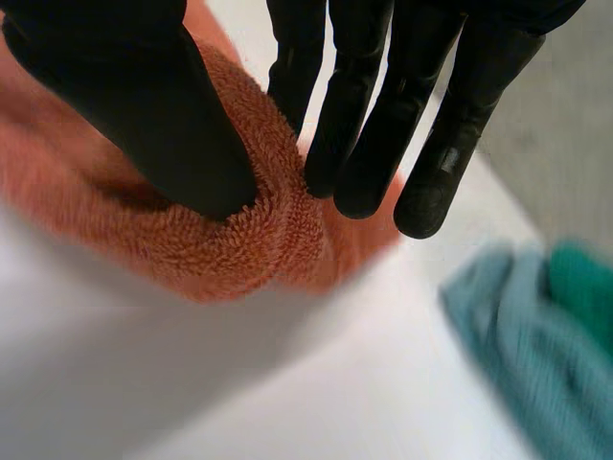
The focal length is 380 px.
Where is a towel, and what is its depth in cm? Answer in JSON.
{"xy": [552, 376], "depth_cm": 24.4}
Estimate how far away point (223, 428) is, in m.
0.164
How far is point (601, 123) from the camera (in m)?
0.561
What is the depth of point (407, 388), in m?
0.241
